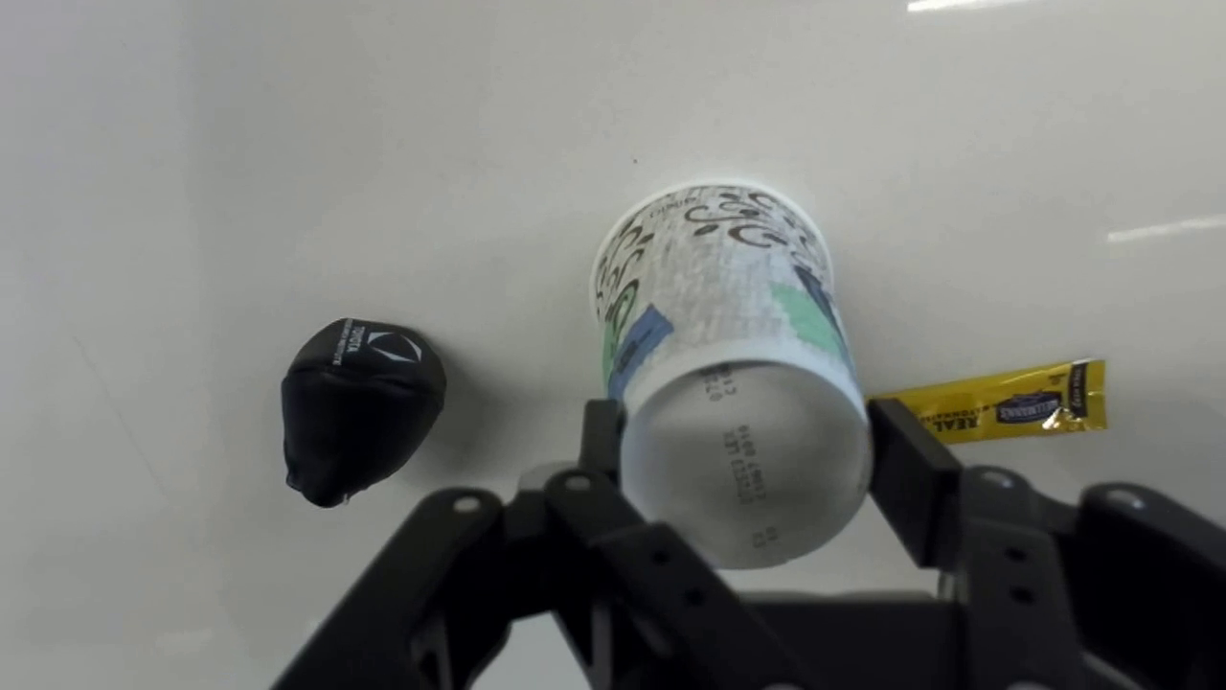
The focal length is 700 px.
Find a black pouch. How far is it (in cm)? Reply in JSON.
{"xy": [364, 408], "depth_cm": 23.1}
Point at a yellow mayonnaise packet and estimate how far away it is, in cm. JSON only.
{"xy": [1002, 402], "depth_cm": 27.1}
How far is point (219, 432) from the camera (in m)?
0.30
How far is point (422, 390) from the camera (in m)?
0.24
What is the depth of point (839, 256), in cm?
25.4
